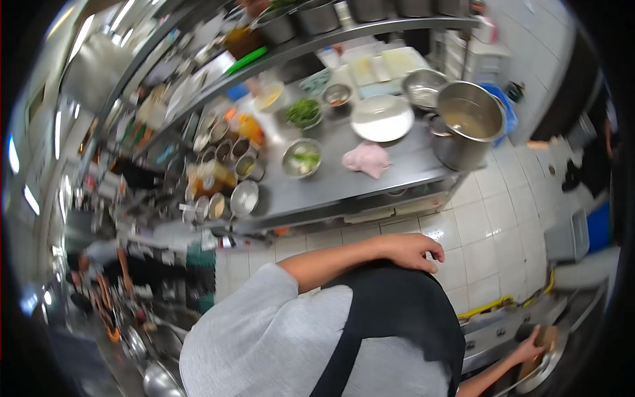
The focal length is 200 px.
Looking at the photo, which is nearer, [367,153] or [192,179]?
[367,153]

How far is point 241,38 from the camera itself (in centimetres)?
46.1

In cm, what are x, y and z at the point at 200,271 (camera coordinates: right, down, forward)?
(-125.8, 83.7, 182.8)

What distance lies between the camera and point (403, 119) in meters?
0.716

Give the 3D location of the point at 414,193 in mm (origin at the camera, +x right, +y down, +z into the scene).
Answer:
(527, -3, 1000)

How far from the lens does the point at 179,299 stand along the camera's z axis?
170.4 cm

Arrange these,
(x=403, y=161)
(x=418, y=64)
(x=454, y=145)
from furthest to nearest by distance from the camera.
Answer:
(x=418, y=64) > (x=403, y=161) > (x=454, y=145)

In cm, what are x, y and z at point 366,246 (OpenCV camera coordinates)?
(9.5, 9.7, 36.2)

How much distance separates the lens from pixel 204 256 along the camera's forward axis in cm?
187.9

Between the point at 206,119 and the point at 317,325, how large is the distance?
1.372m

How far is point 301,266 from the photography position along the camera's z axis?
37.3 cm

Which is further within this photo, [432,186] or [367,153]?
[432,186]

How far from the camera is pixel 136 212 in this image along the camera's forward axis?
1792 mm

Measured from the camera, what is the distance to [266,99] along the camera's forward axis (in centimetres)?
91.9

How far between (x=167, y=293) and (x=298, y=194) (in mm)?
2226

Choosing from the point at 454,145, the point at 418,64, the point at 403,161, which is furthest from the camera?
the point at 418,64

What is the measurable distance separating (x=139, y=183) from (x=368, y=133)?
208.8 centimetres

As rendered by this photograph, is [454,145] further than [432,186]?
No

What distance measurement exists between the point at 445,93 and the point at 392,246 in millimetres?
511

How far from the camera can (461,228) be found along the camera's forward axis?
1.182 metres

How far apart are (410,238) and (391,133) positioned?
1.650 feet

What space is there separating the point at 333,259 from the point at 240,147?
783mm

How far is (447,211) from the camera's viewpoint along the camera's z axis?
51.04 inches
